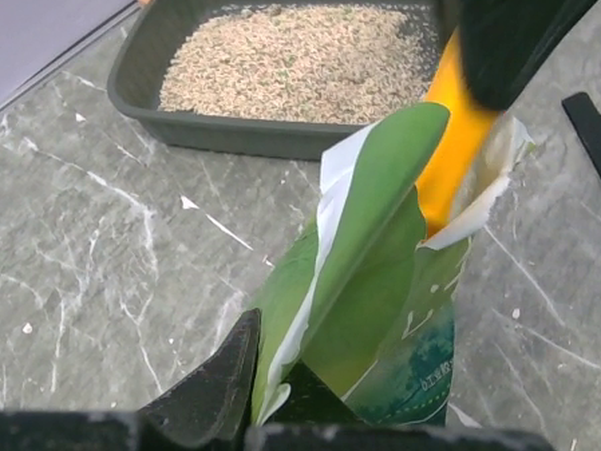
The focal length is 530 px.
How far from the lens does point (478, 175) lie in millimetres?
199

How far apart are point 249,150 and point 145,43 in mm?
180

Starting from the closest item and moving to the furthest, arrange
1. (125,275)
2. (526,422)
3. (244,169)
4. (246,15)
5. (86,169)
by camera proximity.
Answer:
(526,422), (125,275), (244,169), (86,169), (246,15)

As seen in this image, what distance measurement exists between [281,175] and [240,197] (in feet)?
0.14

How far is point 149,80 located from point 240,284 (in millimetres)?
265

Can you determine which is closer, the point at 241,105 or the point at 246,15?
the point at 241,105

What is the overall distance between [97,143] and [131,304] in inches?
8.10

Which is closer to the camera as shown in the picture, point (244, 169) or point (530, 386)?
point (530, 386)

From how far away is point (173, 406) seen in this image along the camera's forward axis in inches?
3.20

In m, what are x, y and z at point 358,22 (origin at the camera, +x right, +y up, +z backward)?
(0.062, 0.219, -0.584)

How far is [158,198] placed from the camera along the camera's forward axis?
499 millimetres

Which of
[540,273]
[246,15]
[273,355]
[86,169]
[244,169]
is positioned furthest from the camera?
[246,15]

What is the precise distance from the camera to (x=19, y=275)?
0.47 m

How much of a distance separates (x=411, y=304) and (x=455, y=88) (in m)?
0.07

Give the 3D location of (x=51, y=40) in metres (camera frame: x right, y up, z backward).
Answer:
(-0.313, 0.231, -0.663)

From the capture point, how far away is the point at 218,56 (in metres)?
0.59

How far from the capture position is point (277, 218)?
18.25 inches

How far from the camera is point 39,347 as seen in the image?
429 mm

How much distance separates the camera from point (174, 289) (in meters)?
0.44

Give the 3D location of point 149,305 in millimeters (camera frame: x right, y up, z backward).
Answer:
(-127, -68, -434)

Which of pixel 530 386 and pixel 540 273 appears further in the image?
pixel 540 273

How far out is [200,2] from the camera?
0.62 meters

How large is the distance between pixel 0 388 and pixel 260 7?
48.4 cm
